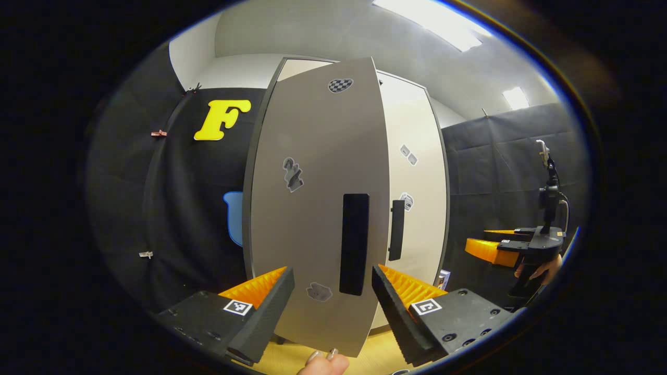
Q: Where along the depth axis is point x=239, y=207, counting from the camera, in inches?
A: 29.9
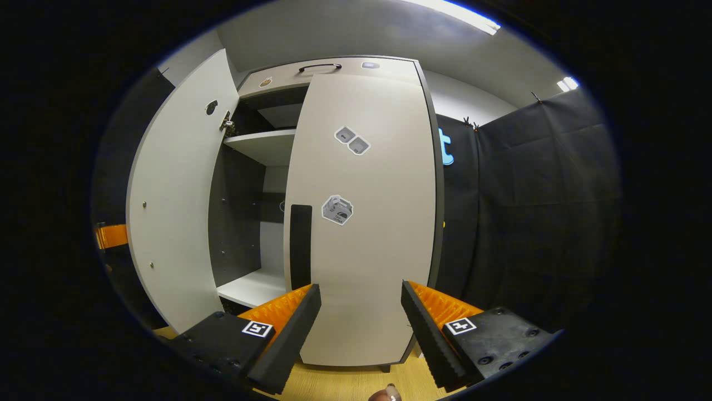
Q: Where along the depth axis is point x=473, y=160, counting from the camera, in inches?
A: 37.2
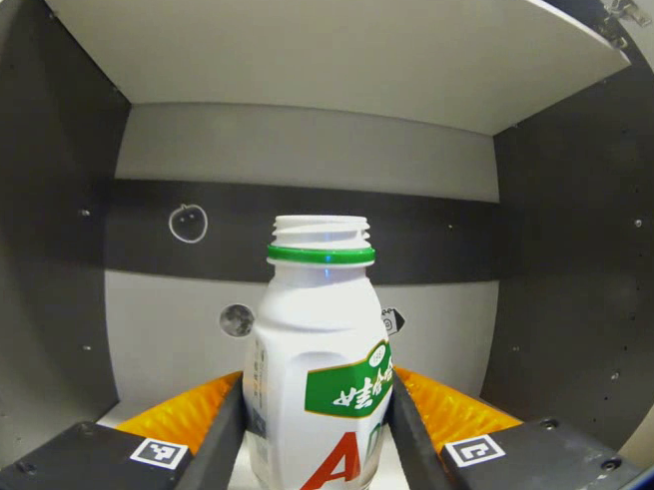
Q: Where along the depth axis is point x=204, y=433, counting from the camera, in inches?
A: 3.4
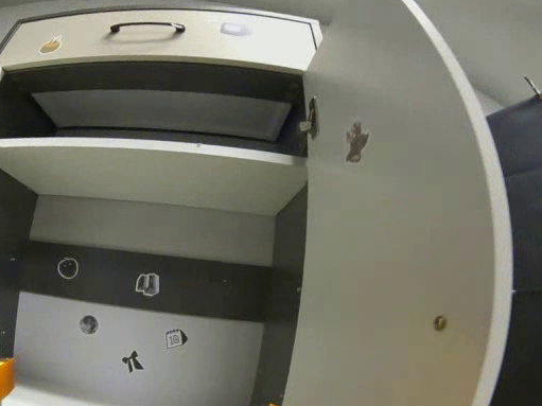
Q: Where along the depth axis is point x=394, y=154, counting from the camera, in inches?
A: 9.2
